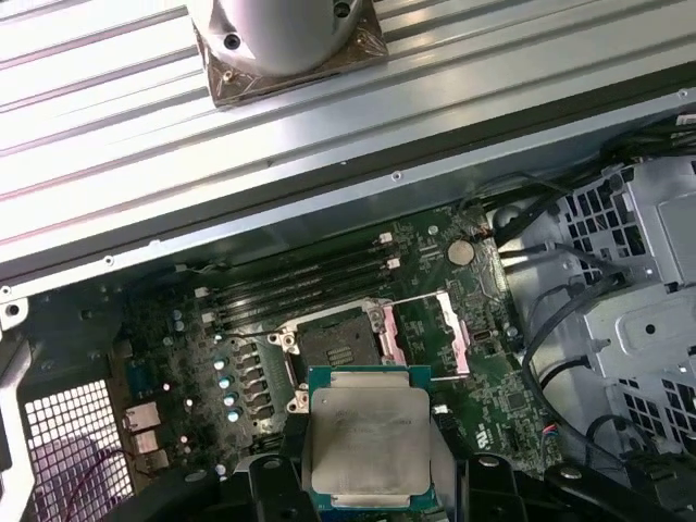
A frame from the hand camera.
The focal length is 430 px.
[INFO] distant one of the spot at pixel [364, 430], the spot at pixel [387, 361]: the spot at pixel [387, 361]
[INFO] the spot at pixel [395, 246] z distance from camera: 33.9 centimetres
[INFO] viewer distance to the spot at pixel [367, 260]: 34.0 centimetres
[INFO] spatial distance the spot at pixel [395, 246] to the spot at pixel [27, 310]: 23.7 centimetres
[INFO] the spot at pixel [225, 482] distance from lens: 11.1 centimetres
